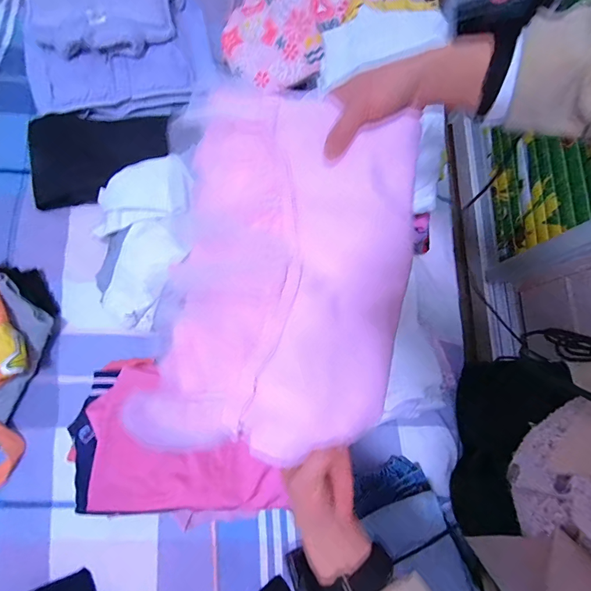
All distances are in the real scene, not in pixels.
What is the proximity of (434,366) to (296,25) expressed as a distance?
70.2 centimetres

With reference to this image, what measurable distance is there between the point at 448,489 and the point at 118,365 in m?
0.62

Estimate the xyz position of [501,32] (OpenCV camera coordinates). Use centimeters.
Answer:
(16.1, -20.6, 28.2)

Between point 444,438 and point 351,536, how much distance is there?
425 millimetres

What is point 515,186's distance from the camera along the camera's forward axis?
1093mm

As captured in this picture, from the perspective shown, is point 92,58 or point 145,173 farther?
point 92,58

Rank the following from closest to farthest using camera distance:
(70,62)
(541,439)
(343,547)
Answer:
(343,547) < (541,439) < (70,62)

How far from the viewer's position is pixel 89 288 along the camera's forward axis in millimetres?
674

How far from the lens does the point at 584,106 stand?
0.27 m

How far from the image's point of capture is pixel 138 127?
74.7cm

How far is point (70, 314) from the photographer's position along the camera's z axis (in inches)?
26.82

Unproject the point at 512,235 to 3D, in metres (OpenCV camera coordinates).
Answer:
(0.656, -0.180, 1.089)

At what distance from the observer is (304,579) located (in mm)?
314

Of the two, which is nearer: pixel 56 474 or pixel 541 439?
pixel 541 439

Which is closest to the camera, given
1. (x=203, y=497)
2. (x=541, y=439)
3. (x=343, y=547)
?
(x=343, y=547)

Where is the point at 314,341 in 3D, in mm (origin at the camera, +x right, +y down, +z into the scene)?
(17, 41, 317)

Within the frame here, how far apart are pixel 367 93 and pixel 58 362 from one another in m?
0.68

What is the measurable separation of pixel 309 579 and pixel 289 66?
83.5cm

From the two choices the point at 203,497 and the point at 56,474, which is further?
the point at 56,474

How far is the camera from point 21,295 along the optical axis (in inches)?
24.88

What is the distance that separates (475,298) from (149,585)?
47.33 inches

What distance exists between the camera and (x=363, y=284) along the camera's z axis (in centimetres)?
32.9

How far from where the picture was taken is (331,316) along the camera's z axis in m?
0.33
